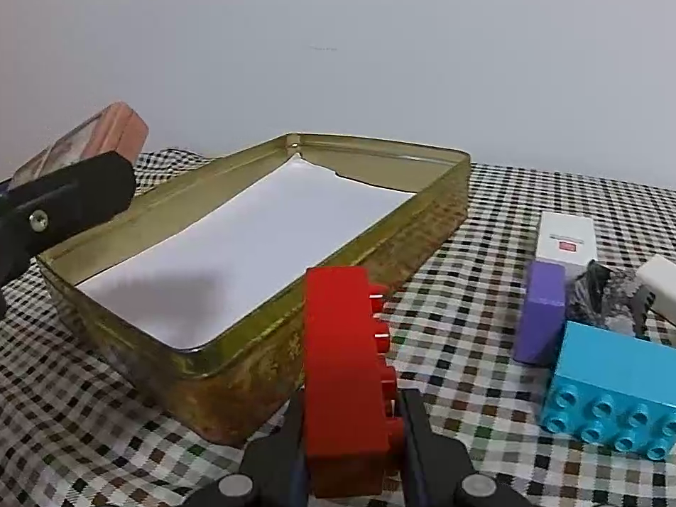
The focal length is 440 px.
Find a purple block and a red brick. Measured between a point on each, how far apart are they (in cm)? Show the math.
Purple block: pixel (542, 312), depth ~ 16.1 cm
Red brick: pixel (346, 368), depth ~ 10.6 cm
Offset in the image plane ~ 7.8 cm
Depth offset = 16.1 - 10.6 = 5.5 cm
Total distance = sqrt(offset in the image plane**2 + depth offset**2) = sqrt(7.8**2 + 5.5**2) = 9.5 cm
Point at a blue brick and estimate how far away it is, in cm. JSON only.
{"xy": [619, 390], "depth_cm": 12.4}
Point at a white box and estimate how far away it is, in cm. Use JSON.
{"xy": [565, 239], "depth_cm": 22.1}
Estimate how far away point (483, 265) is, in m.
0.25
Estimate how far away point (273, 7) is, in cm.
37.9
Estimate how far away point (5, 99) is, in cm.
53.3
